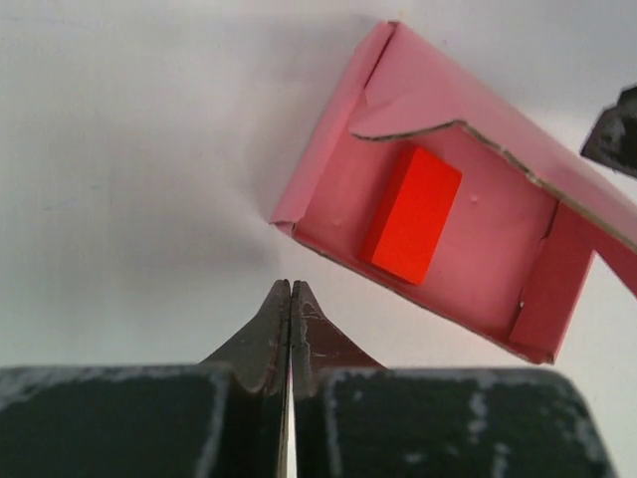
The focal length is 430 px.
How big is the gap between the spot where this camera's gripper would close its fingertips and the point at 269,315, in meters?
0.040

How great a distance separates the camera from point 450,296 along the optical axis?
18.5cm

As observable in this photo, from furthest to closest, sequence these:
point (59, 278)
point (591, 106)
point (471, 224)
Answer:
1. point (591, 106)
2. point (471, 224)
3. point (59, 278)

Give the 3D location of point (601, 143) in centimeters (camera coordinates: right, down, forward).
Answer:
(6.9, -2.3, 10.7)

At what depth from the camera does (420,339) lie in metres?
0.185

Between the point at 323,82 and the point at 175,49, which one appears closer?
the point at 175,49

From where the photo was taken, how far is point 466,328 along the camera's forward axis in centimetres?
19.0

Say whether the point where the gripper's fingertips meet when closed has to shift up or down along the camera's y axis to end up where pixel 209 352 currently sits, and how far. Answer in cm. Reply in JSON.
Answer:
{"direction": "down", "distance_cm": 2.3}

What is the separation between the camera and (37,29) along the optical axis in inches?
5.29

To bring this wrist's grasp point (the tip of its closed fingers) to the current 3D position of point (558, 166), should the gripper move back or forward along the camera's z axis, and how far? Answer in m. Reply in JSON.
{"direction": "back", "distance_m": 0.044}

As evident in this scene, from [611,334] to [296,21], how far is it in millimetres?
216

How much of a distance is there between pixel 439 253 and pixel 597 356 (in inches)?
4.44

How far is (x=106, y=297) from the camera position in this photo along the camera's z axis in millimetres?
141

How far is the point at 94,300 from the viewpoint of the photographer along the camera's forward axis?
0.139m

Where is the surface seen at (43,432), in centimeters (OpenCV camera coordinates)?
(-2.0, 1.4, 3.0)

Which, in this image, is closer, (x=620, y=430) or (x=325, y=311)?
(x=325, y=311)

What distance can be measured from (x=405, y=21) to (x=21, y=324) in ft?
0.614

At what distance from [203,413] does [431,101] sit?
0.360 feet

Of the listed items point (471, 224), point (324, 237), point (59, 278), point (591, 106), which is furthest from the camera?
point (591, 106)

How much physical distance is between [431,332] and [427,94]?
0.344 ft

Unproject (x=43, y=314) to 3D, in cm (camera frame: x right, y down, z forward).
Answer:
(-9.0, 2.5, 13.4)

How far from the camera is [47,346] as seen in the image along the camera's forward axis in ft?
0.439

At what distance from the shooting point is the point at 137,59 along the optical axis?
0.478 feet

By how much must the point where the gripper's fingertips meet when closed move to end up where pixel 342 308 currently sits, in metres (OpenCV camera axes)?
(0.019, 0.009, 0.023)

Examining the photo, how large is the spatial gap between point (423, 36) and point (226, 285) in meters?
0.136

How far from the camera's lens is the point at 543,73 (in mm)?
213

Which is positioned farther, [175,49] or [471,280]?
[471,280]
